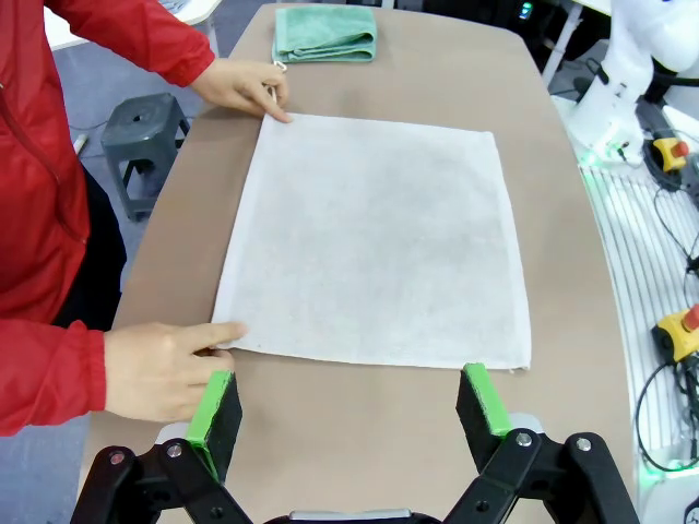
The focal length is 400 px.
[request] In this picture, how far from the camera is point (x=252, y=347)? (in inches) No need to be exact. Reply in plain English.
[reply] The estimated depth of point (x=252, y=347) from the camera is 15in.
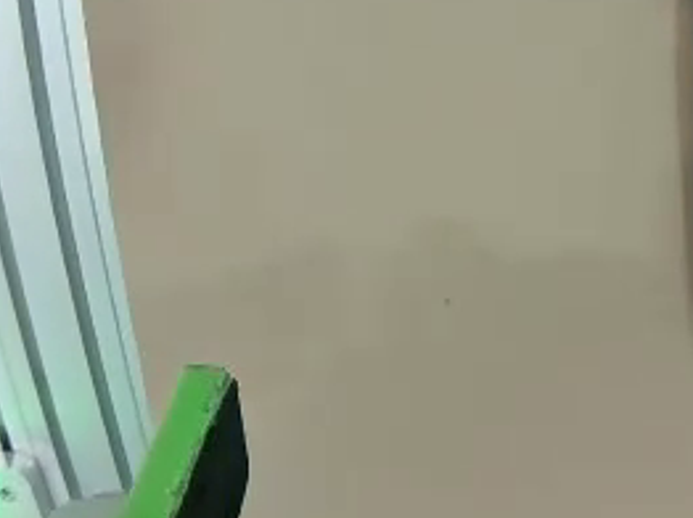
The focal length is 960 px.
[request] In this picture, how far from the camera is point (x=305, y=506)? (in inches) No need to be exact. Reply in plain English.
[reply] The estimated depth of point (x=305, y=506) from the camera is 11in.
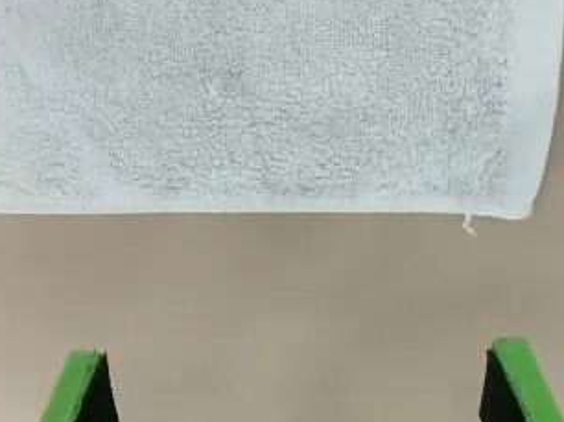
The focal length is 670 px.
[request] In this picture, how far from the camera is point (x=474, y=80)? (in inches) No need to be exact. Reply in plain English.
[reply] The estimated depth of point (x=474, y=80) from the camera is 9in.
